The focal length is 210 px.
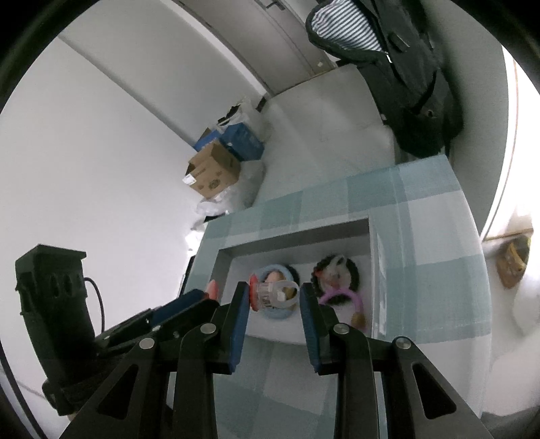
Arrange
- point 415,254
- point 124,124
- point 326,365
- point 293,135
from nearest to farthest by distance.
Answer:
point 326,365
point 415,254
point 124,124
point 293,135

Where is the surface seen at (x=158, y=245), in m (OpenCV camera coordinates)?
(-0.635, 0.058, 0.997)

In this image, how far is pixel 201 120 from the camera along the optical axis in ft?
4.41

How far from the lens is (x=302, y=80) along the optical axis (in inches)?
73.56

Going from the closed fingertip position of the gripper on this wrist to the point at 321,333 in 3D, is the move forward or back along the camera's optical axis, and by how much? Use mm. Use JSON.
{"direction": "back", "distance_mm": 54}

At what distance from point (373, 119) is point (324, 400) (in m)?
1.21

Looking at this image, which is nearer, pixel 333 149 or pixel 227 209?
pixel 333 149

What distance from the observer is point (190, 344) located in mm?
66

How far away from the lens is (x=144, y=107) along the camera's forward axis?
92.8 cm

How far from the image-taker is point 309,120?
1294 millimetres

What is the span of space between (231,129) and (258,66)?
1.33m

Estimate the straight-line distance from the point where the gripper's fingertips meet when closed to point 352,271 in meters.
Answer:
0.09

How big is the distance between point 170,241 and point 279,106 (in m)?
1.62

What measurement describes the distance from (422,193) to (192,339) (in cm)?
24.2

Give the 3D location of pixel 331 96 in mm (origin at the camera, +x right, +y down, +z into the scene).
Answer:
(441, -1088, 1330)

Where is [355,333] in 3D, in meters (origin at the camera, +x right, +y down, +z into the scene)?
(0.032, 0.039, 0.072)

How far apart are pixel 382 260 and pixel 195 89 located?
1.81 metres

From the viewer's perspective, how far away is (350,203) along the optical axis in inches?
9.66

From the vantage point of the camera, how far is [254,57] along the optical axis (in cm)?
167.4

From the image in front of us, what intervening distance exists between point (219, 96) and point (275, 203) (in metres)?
1.75

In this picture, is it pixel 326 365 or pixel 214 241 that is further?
pixel 214 241

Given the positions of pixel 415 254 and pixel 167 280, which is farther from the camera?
pixel 167 280

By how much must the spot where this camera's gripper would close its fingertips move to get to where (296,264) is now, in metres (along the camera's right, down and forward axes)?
(0.023, -0.001, 0.114)

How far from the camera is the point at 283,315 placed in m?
0.21

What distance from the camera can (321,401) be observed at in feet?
0.47

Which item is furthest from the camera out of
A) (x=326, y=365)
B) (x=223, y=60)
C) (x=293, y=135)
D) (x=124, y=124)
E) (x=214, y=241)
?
(x=223, y=60)

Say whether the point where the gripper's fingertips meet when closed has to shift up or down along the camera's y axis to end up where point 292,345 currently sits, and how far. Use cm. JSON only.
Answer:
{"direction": "down", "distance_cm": 7.9}
